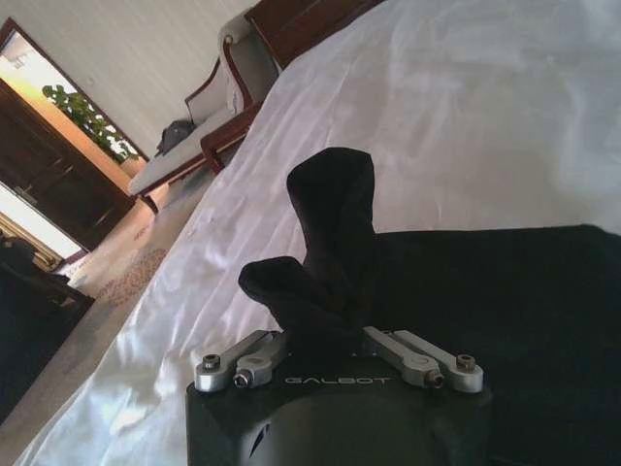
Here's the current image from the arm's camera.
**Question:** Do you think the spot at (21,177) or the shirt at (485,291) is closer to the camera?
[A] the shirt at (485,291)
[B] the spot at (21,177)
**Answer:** A

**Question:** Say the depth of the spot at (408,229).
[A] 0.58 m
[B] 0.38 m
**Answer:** B

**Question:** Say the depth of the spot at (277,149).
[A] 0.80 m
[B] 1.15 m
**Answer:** A

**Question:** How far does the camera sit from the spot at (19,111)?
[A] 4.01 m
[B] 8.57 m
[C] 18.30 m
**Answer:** A

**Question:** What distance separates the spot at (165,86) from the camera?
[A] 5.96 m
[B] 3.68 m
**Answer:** B

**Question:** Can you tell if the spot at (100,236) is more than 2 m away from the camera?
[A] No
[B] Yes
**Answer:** B

